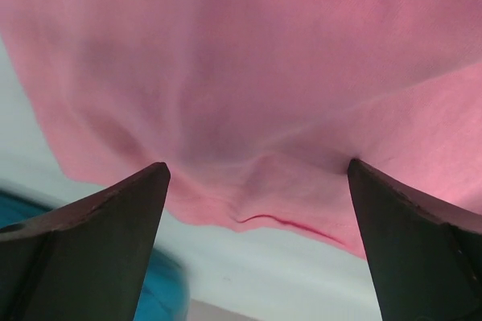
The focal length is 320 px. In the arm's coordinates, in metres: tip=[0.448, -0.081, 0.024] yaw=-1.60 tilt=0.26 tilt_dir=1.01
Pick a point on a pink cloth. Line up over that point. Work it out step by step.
Pink cloth: pixel (253, 63)
Going straight down, the gripper lands at: (260, 153)
Gap right in the image ≈ -0.002 m
Gap up in the image ≈ 0.051 m
Image right, in the arm's axes = (cos(yaw), sin(yaw)) = (cos(-1.60), sin(-1.60)) = (-0.029, -1.000)
Image up, in the arm's axes = (-sin(yaw), cos(yaw)) = (1.000, -0.029)
Move = gap right * image right + gap up * image up = -0.002 * (-0.029, -1.000) + 0.051 * (1.000, -0.029) = (0.051, 0.001) m
Target = tip + move = (0.448, -0.081) + (0.051, 0.001) = (0.499, -0.080) m
Length of the move = sqrt(0.051^2 + 0.001^2) = 0.051 m
Lined up before the move (within 0.02 m)? 0.051 >= 0.02, so no
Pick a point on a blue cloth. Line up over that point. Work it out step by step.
Blue cloth: pixel (165, 294)
Going straight down, the gripper lands at: (260, 153)
Gap right in the image ≈ -0.088 m
Gap up in the image ≈ -0.195 m
Image right, in the arm's axes = (cos(yaw), sin(yaw)) = (cos(-1.60), sin(-1.60)) = (-0.029, -1.000)
Image up, in the arm's axes = (-sin(yaw), cos(yaw)) = (1.000, -0.029)
Move = gap right * image right + gap up * image up = -0.088 * (-0.029, -1.000) + (-0.195) * (1.000, -0.029) = (-0.192, 0.094) m
Target = tip + move = (0.448, -0.081) + (-0.192, 0.094) = (0.256, 0.013) m
Length of the move = sqrt((-0.192)^2 + 0.094^2) = 0.214 m
Lined up before the move (within 0.02 m)? 0.214 >= 0.02, so no
